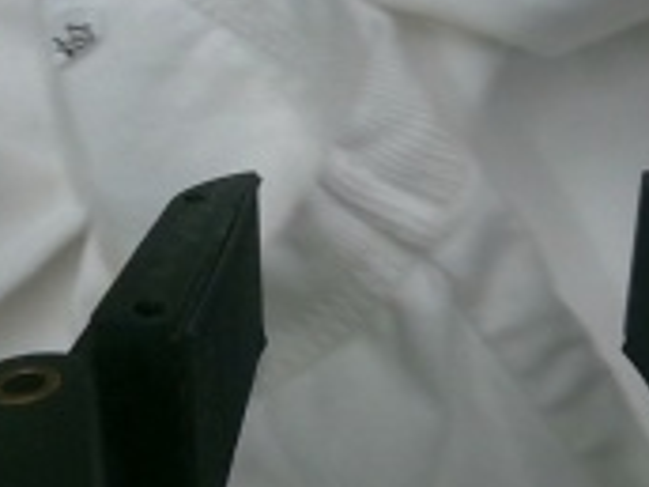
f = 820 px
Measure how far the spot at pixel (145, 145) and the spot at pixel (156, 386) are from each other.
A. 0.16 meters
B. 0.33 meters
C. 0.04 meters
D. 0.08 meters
D

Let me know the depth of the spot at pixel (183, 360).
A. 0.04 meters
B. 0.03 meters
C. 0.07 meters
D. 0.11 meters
C

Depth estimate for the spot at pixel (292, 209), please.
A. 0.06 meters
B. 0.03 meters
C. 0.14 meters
C

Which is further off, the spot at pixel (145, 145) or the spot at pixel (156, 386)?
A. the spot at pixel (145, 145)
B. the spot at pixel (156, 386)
A

